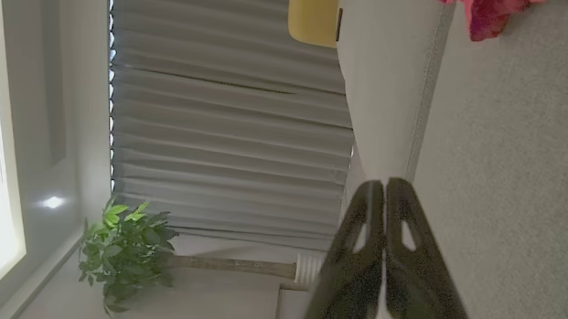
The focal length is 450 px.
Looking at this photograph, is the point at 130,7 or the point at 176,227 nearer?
the point at 130,7

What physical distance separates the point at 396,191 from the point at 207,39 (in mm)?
3973

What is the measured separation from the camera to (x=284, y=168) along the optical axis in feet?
13.964

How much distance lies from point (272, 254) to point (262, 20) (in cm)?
211.0

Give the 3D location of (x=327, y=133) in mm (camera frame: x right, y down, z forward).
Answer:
(399, -233, 4089)

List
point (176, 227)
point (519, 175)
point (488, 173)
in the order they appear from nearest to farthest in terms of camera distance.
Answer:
point (519, 175), point (488, 173), point (176, 227)

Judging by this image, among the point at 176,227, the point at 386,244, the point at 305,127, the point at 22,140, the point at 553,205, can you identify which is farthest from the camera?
the point at 176,227

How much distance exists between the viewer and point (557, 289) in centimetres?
17.2

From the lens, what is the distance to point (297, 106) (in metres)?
4.024

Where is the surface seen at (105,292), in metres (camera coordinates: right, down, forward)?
(-1.284, 0.978, 3.640)

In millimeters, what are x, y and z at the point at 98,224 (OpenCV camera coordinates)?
(-1392, 498, 3810)

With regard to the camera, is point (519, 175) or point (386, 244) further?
point (519, 175)

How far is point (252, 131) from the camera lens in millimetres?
4149

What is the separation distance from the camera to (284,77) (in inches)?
155.06

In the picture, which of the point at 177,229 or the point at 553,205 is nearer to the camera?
the point at 553,205

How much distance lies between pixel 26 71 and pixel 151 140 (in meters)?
1.069

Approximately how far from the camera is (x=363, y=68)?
105.7 centimetres

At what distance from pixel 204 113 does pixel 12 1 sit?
4.920ft

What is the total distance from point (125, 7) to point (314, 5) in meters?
1.771

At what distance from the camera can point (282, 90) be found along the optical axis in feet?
13.062

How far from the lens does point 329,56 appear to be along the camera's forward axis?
3804 millimetres

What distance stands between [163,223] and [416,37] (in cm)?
333.9

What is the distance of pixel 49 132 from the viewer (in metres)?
3.964
